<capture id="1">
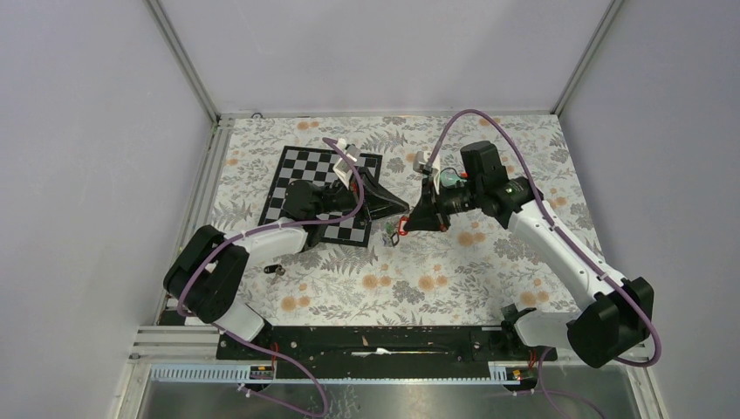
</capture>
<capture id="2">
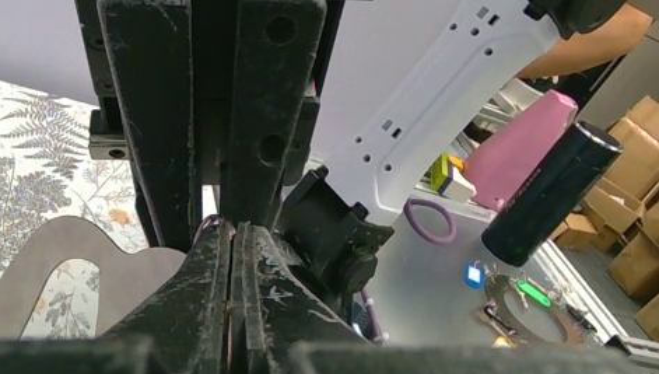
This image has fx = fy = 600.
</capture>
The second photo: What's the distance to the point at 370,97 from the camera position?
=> 83.9 cm.
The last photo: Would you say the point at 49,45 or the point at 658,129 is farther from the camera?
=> The point at 658,129.
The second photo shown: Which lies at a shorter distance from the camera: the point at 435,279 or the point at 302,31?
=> The point at 302,31.
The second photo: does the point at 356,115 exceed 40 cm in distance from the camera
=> Yes.
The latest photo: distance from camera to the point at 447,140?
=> 47.2 cm.
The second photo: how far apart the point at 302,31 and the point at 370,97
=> 70.6 cm.
